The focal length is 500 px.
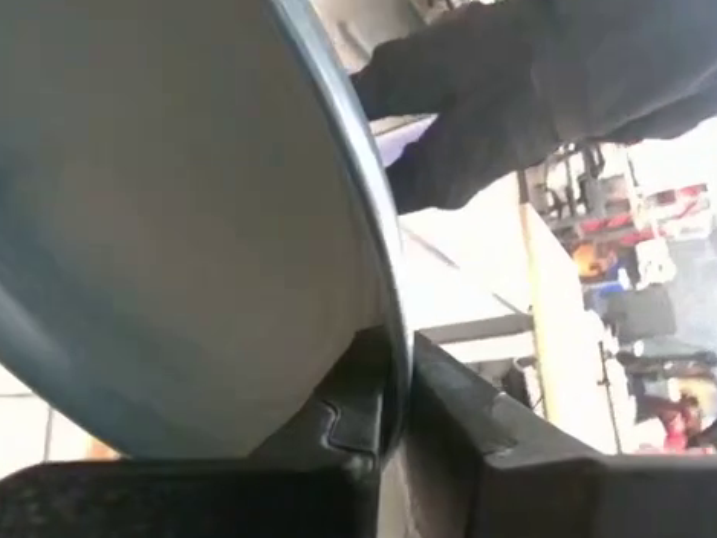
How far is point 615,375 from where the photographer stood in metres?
2.152

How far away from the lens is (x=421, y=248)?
8.675 ft

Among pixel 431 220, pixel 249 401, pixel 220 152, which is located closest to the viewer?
pixel 220 152

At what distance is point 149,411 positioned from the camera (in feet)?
0.529

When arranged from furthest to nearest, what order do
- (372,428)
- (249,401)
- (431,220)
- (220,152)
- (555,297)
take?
(431,220), (555,297), (249,401), (220,152), (372,428)

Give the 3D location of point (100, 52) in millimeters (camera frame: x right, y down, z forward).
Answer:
(-57, -48, 108)

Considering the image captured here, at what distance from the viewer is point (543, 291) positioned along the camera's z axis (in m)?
1.496

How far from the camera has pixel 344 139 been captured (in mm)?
69

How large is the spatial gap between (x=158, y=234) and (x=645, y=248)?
495.4 centimetres

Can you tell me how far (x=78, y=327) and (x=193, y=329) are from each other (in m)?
0.045

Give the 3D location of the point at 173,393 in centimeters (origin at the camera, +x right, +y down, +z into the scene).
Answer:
(-5.9, 4.0, 15.9)

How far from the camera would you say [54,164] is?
0.446 feet

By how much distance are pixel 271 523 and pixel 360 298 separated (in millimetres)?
77

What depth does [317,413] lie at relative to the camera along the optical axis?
2.72 inches

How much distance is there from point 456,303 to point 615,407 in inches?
41.55

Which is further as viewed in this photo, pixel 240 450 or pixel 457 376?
pixel 240 450

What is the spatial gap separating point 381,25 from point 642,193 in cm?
303.5

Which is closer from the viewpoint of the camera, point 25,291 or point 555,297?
point 25,291

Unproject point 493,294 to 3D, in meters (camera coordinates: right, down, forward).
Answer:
(0.944, 0.177, 3.518)

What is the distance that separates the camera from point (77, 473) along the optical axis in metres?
0.035

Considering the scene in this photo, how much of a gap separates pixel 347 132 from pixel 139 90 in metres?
0.066

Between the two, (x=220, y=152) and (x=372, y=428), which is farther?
(x=220, y=152)

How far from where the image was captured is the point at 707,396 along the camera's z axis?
2.335 m
